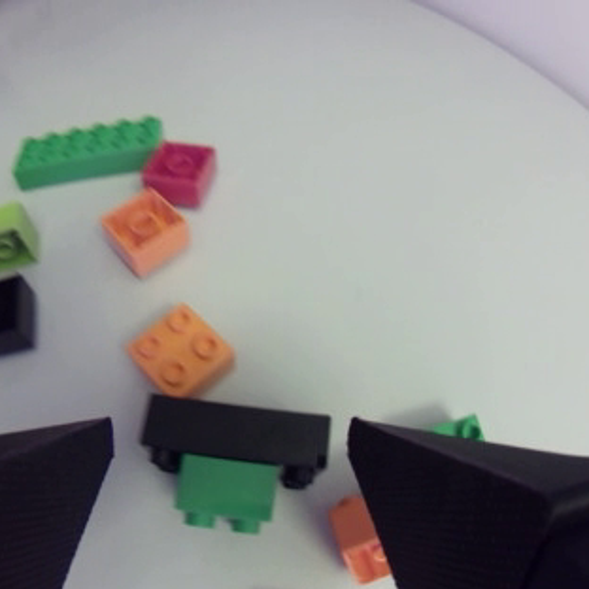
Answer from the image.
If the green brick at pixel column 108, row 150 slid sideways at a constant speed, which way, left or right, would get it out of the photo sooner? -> left
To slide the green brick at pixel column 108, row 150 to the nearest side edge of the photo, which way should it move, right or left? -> left
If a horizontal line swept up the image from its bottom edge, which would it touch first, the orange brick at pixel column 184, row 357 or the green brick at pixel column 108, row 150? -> the orange brick
